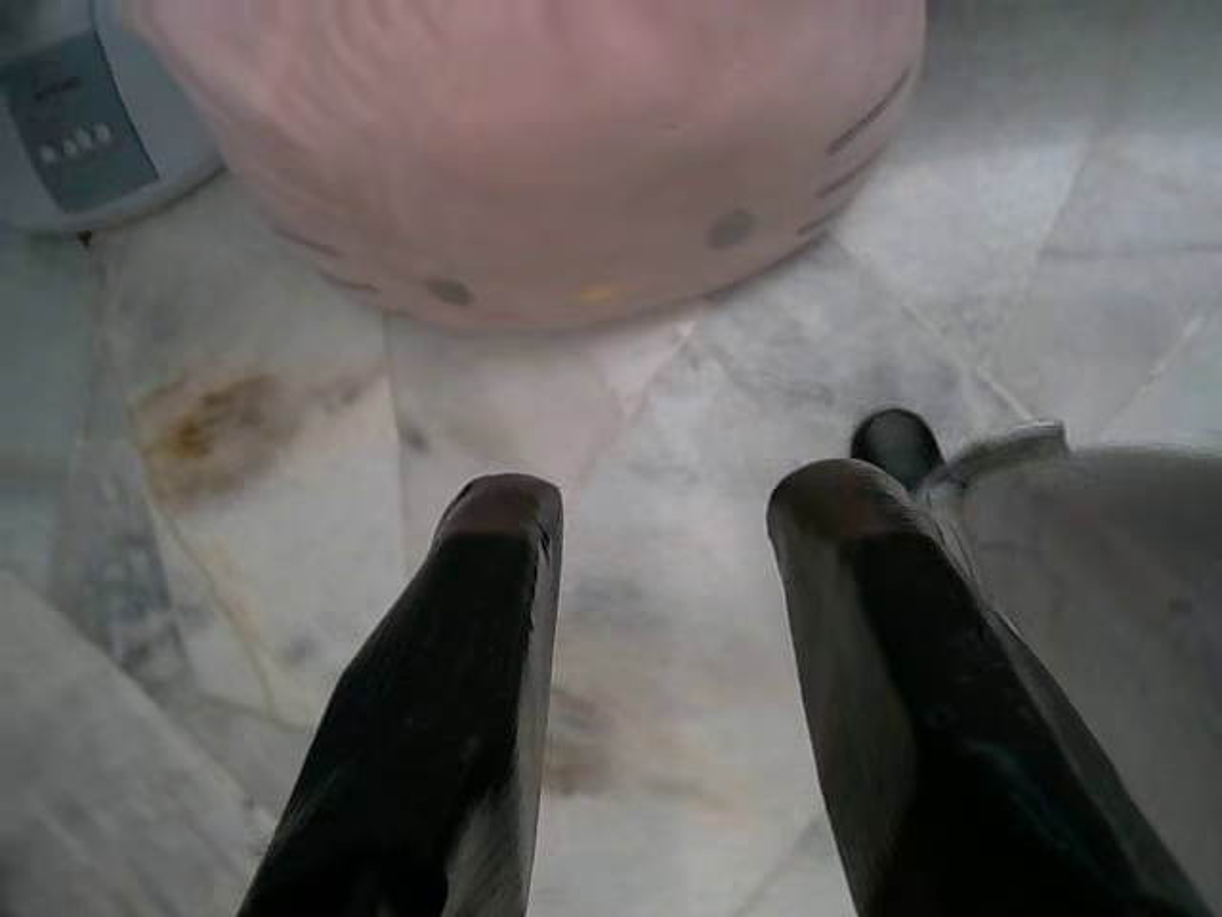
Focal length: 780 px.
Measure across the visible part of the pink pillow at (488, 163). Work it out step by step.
Physical size ~ 36.8 cm
Endpoints: (228, 163), (871, 163)
Apparent size = 871 - 228 = 643 px
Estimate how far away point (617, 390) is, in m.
0.638
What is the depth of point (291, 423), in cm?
67.5
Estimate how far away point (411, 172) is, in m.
0.393
